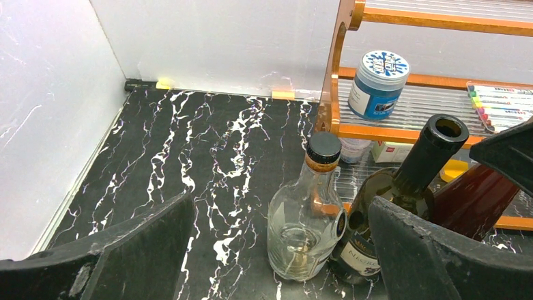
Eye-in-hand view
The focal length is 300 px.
**If a person carried the small box at pixel (x=388, y=152) to the dark bottle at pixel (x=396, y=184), would they be moving it farther from the camera or closer to the camera?**
closer

**For moving the small box at pixel (x=388, y=152) to the blue-lidded jar, state the direction in the image: up or down.**
up

**Does the dark bottle need to move down or up in the image so that it reaches the blue-lidded jar?**
up

**To withdraw sideways from the small box at pixel (x=388, y=152), should the gripper move to the left or to the right?**
left

**in the photo, which way should the gripper shift sideways to get in line with the dark bottle?**
right

**If you had to move the blue-lidded jar by hand to line it up with the gripper, which sideways direction in the image would you move it?**
left

